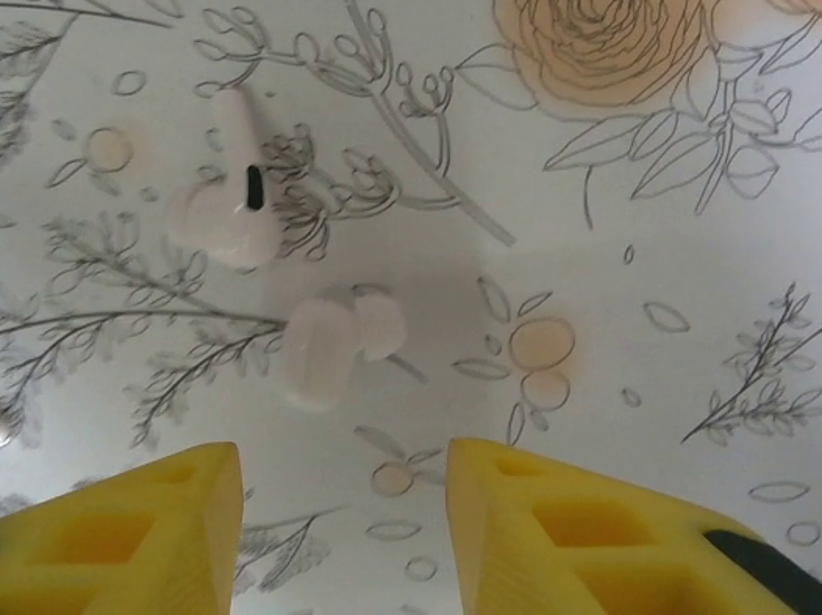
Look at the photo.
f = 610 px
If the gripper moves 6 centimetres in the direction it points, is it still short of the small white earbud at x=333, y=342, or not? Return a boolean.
false
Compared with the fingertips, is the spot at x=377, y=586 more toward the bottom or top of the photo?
bottom
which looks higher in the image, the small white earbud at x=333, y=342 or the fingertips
the small white earbud at x=333, y=342
